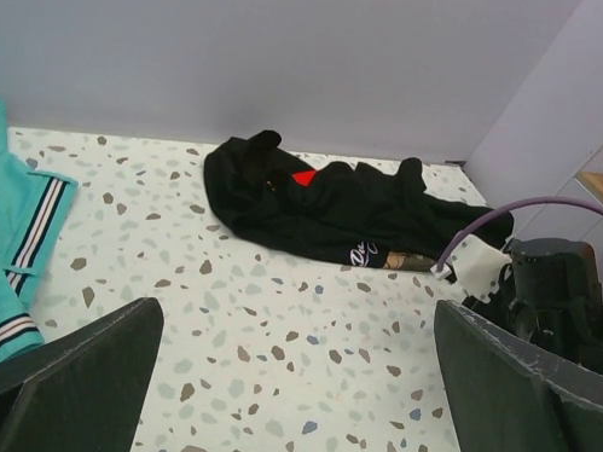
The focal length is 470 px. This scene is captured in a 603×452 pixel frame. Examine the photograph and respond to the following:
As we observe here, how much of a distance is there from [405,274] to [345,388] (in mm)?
232

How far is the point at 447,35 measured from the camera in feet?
2.599

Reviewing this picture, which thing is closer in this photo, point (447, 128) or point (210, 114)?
point (210, 114)

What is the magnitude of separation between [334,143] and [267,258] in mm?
336

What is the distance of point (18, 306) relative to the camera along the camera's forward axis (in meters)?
0.386

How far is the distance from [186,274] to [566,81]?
0.774 meters

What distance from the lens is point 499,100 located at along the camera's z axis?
0.951m

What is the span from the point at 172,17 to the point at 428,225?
1.556 feet

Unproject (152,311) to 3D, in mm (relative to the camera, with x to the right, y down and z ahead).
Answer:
(-44, 26, 143)

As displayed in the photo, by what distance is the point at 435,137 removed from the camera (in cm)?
96.5

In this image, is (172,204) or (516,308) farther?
(172,204)

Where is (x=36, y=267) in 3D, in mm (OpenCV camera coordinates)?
(-268, 42, 486)

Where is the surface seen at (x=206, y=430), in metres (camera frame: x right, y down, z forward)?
(-0.089, 0.192, 0.441)

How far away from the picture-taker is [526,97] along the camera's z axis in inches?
36.84

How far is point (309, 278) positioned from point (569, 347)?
0.323 metres

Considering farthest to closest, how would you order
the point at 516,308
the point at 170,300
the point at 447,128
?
the point at 447,128
the point at 170,300
the point at 516,308

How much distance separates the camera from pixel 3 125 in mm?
611

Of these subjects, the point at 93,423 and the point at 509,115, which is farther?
the point at 509,115

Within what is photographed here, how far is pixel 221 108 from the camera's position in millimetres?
750

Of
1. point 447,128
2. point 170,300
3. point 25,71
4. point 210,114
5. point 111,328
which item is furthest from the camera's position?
point 447,128

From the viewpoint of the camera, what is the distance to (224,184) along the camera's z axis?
2.166 feet

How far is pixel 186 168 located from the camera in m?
0.701

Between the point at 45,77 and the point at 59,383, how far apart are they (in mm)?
656
